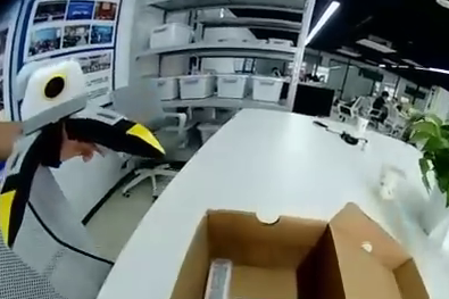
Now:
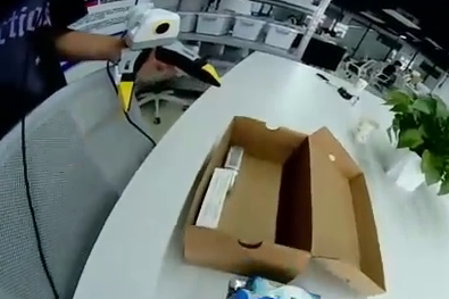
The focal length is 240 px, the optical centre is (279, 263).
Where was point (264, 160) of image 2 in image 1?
[267, 269]
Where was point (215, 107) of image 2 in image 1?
[194, 189]
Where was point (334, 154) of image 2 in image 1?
[370, 240]
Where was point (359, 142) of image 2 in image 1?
[386, 199]
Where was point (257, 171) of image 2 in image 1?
[258, 287]
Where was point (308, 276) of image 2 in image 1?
out of view
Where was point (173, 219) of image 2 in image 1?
out of view
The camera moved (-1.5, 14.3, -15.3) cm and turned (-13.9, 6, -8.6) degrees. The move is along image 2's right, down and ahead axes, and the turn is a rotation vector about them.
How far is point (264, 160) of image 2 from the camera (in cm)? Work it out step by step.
Match in image 1: (267, 269)
Lens distortion: too large to triangulate
Depth by eye ≈ 48.0 cm
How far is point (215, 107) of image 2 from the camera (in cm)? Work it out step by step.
Match in image 1: (194, 189)
Lens distortion: too large to triangulate
Depth by eye ≈ 54.9 cm
